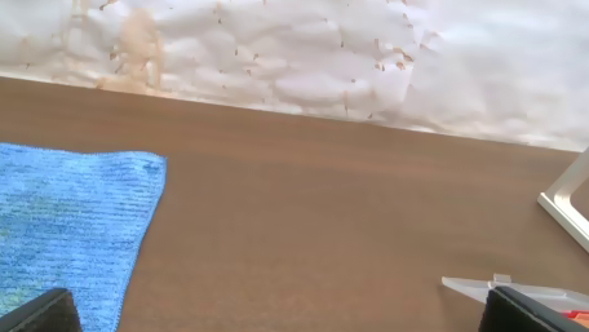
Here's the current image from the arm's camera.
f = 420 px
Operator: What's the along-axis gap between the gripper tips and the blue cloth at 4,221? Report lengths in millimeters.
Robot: About 195 mm.
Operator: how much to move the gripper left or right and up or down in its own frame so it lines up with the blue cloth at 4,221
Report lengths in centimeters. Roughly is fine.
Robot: It's 23 cm to the left and 12 cm down in the gripper's frame.
